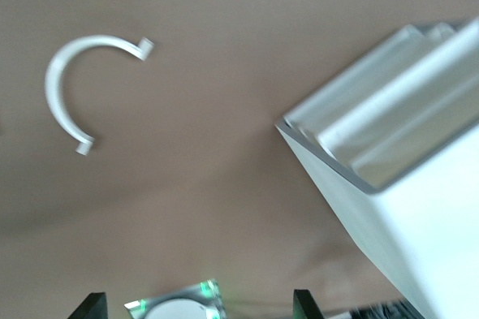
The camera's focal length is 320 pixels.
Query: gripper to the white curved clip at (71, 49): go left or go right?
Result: left
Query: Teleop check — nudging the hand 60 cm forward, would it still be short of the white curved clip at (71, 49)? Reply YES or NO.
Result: NO
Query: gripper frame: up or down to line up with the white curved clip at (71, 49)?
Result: up
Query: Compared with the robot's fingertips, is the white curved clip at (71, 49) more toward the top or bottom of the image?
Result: top
